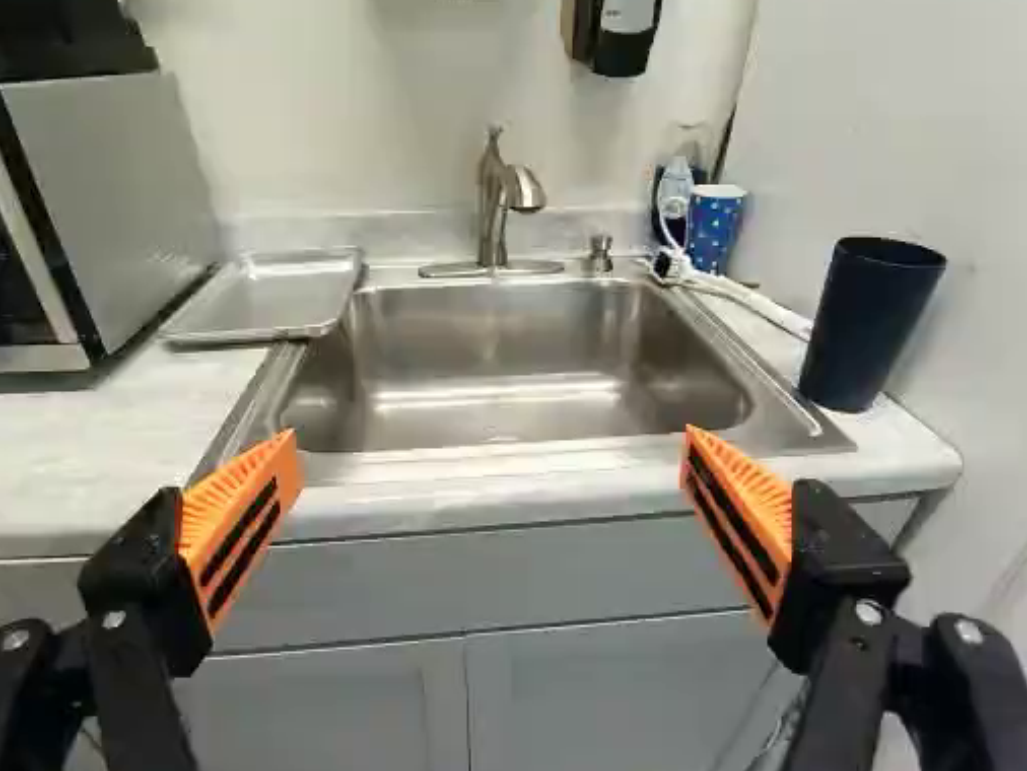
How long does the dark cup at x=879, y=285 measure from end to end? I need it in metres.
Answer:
0.182
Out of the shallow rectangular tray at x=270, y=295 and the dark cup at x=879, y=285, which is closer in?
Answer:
dark cup
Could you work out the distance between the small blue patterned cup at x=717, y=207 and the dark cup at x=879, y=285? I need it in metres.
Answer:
0.360
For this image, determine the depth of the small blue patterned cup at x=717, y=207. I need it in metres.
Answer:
0.765
